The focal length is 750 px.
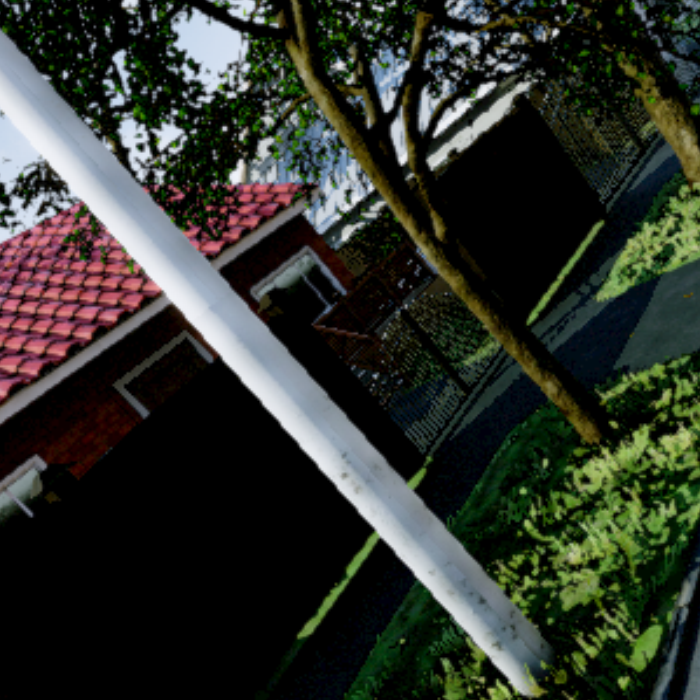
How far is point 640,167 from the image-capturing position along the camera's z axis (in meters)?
14.9

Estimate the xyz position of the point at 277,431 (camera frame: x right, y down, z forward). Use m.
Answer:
(-0.67, 0.85, 7.76)

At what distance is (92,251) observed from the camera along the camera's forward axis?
15868mm

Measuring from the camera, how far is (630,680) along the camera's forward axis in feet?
12.4

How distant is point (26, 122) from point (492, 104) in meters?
20.7

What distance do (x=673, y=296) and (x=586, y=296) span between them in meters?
2.18

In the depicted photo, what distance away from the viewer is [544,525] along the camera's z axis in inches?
224

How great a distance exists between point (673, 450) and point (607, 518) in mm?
707

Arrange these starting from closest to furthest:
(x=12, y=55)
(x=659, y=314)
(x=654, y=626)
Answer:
(x=12, y=55)
(x=654, y=626)
(x=659, y=314)

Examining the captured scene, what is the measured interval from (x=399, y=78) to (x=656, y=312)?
66.0 feet

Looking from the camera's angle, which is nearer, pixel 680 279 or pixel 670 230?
pixel 680 279

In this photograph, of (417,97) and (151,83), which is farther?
(417,97)

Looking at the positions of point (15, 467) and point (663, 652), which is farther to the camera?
point (15, 467)

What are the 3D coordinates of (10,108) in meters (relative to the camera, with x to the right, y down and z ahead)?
(-1.44, -1.05, 3.66)

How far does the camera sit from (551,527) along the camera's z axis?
5.58 meters

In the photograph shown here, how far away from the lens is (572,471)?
6.09m

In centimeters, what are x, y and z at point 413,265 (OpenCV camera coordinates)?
(143, -172, 1570)

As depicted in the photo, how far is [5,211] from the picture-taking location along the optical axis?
707cm

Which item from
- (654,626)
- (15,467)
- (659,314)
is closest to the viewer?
(654,626)

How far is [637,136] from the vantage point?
15414 mm

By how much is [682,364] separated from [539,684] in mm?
3532

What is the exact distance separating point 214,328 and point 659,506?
10.5 ft

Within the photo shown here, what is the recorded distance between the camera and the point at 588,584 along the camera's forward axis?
4.68 metres
